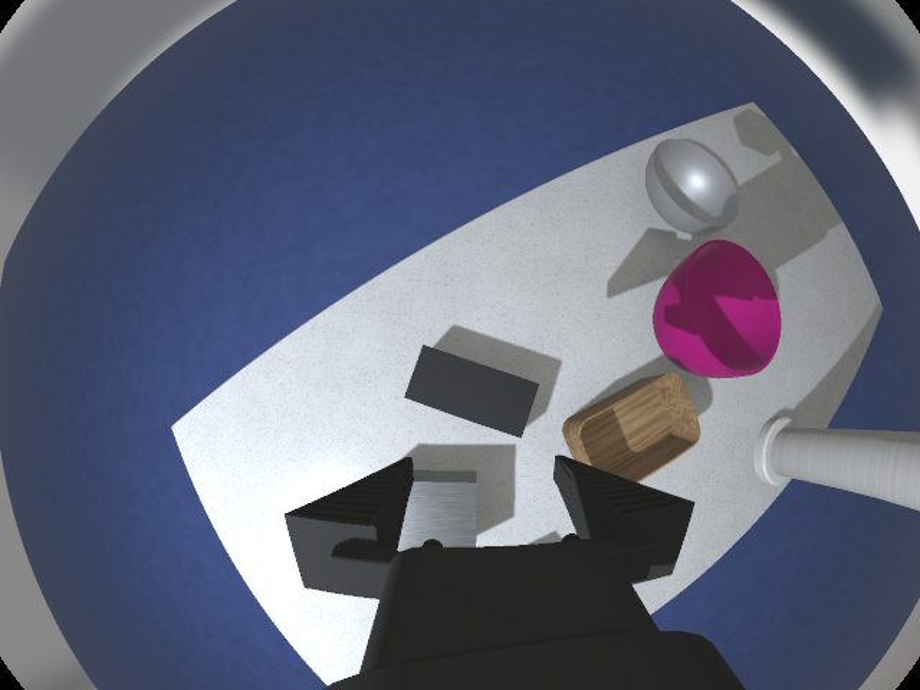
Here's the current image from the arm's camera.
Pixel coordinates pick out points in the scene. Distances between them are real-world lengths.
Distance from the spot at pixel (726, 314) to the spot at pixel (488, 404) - 31.2 cm
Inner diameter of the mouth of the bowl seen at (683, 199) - 12.4 cm
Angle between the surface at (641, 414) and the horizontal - 0°
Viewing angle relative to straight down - 10°
